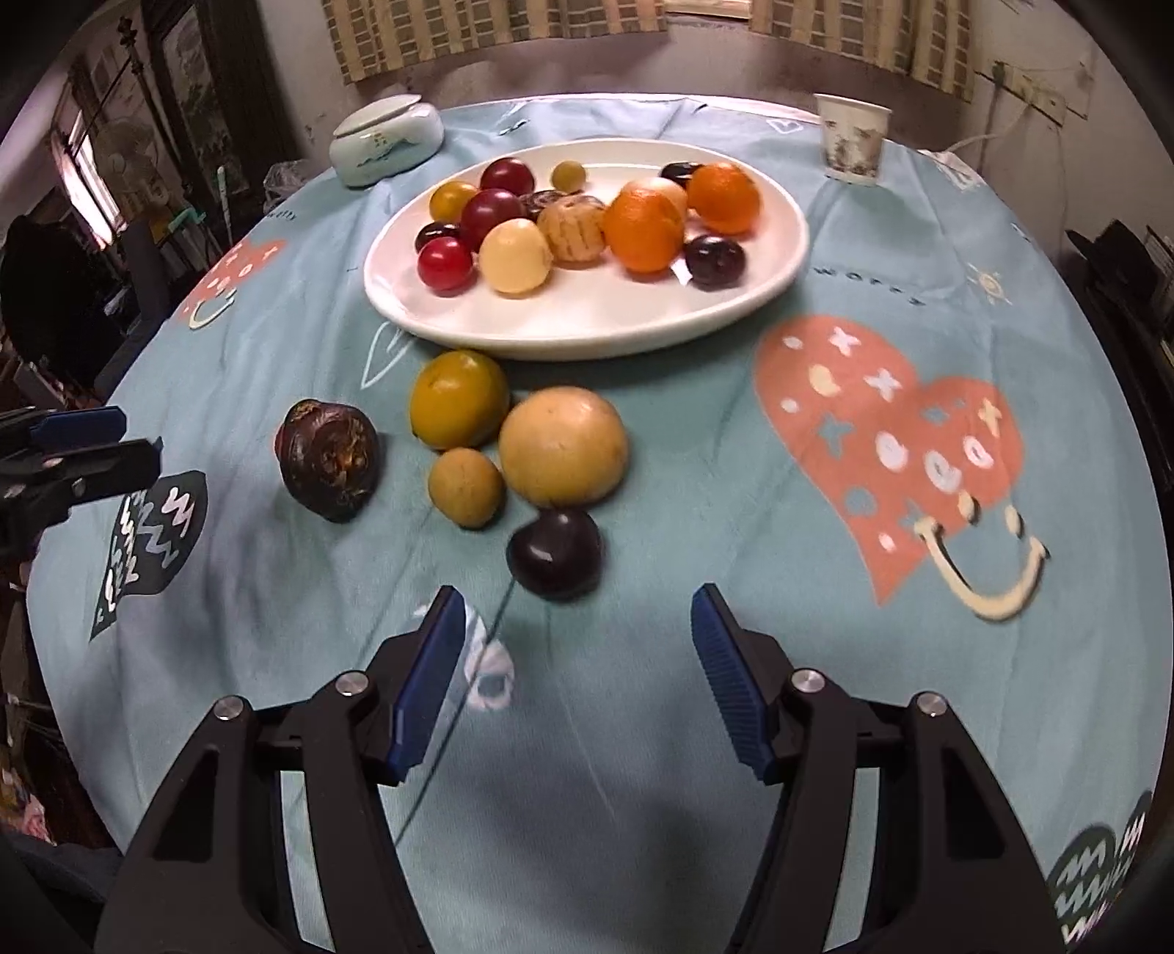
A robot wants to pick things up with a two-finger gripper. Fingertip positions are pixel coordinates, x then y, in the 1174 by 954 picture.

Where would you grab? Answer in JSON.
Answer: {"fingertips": [[291, 526], [391, 410]]}

